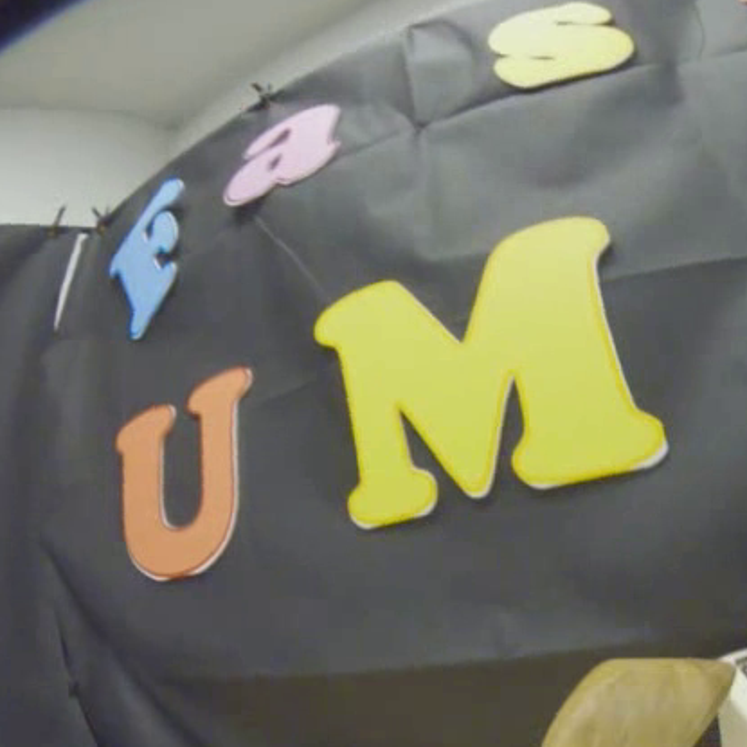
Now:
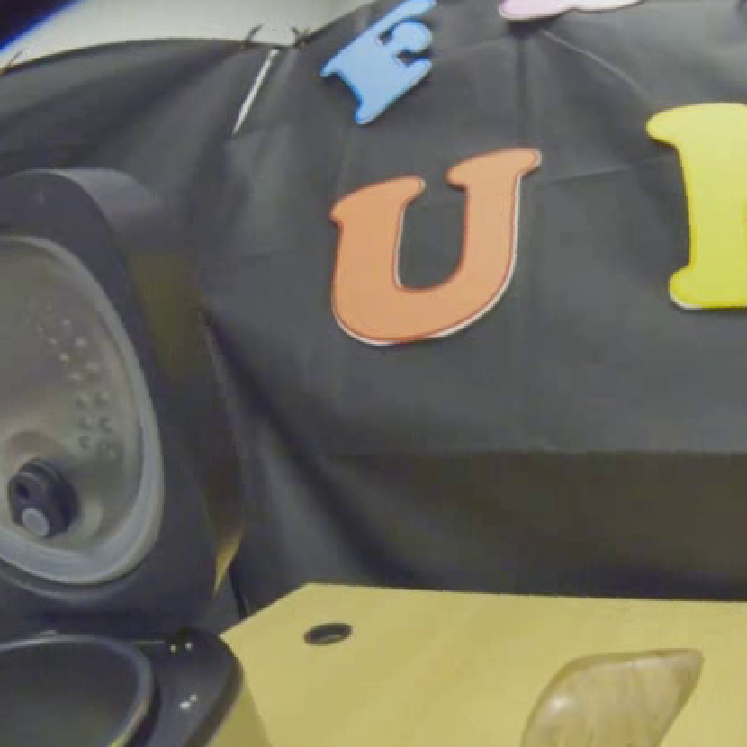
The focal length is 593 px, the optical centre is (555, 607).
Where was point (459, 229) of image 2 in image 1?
[199, 462]
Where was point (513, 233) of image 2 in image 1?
[234, 465]
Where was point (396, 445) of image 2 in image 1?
[188, 669]
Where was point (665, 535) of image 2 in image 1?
[396, 739]
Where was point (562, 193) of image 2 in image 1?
[268, 414]
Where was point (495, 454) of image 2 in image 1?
[254, 676]
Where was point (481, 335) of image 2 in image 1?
[224, 570]
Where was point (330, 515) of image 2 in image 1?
[169, 722]
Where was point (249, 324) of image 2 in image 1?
[78, 554]
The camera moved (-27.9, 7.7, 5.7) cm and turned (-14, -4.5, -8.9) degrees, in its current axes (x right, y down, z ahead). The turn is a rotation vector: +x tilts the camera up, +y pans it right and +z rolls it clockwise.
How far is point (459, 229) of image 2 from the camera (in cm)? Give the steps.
In image 1: (199, 462)
Lens distortion: too large to triangulate
Depth ≈ 60.5 cm
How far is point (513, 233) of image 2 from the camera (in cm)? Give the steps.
In image 1: (234, 465)
Lens distortion: too large to triangulate
Depth ≈ 58.7 cm
